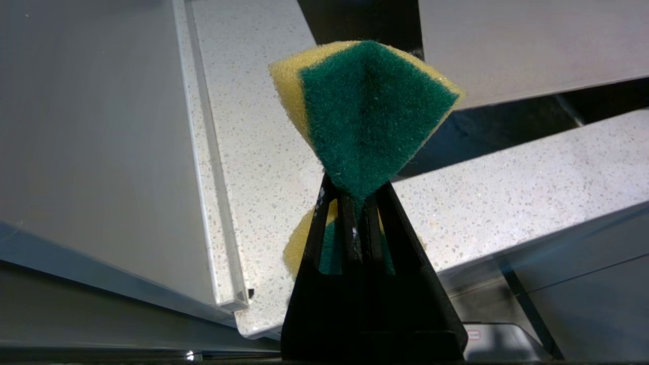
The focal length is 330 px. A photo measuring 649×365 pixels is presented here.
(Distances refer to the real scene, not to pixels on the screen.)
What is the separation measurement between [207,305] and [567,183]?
36.6 centimetres

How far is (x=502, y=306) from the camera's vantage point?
0.87 metres

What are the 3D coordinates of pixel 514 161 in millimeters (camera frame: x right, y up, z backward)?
(206, 28, -357)

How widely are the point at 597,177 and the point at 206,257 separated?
399 mm

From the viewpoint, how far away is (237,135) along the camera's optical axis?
1.283 feet

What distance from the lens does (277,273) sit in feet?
1.03

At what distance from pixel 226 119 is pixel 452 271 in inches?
12.03

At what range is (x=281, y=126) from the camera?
392mm

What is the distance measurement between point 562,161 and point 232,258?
0.36m

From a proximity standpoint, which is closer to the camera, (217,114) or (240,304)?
(240,304)

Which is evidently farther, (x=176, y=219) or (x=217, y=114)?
(x=217, y=114)

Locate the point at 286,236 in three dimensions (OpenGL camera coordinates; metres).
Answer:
(-0.039, -0.049, -0.330)

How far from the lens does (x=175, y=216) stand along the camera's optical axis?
0.811 feet

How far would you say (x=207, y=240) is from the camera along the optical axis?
285mm

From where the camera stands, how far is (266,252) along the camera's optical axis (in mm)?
323

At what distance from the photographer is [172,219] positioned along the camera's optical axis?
0.794 ft

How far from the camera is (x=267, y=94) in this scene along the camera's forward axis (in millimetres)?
418

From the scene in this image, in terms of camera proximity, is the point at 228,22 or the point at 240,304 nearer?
the point at 240,304

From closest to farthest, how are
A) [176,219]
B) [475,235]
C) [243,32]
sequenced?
[176,219] < [475,235] < [243,32]

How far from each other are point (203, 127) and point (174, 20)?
0.18 metres

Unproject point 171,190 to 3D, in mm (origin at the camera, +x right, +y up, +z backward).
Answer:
(-120, -2, -256)

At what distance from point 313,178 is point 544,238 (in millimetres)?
240

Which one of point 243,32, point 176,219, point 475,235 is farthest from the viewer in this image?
point 243,32
